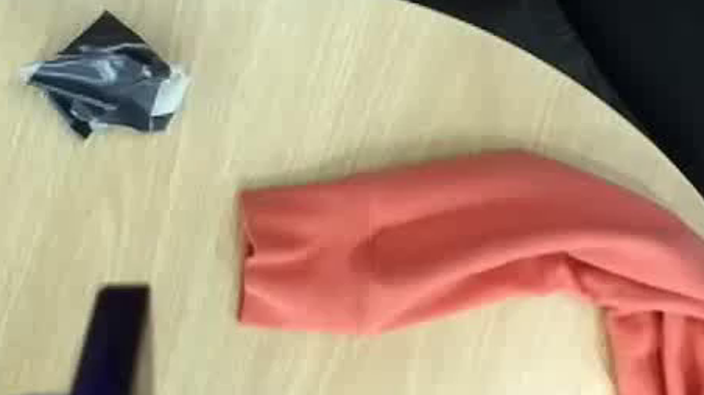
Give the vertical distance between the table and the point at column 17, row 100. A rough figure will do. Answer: approx. 0.00 meters
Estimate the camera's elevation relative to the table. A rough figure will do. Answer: approx. 0.68 meters
